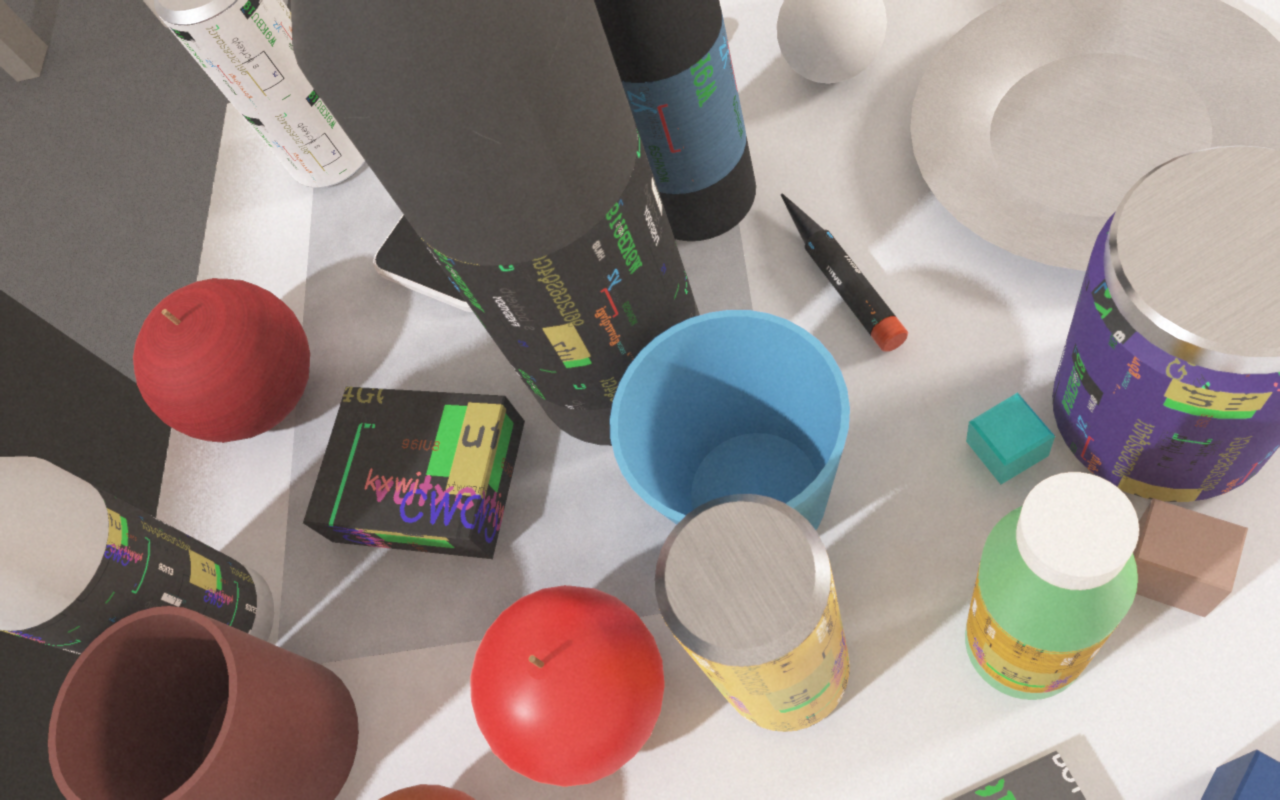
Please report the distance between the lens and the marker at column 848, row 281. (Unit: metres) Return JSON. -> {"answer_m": 0.477}
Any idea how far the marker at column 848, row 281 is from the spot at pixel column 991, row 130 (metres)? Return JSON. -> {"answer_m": 0.114}
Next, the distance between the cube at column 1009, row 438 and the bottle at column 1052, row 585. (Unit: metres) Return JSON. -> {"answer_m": 0.134}
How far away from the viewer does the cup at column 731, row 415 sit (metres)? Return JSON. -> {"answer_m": 0.453}
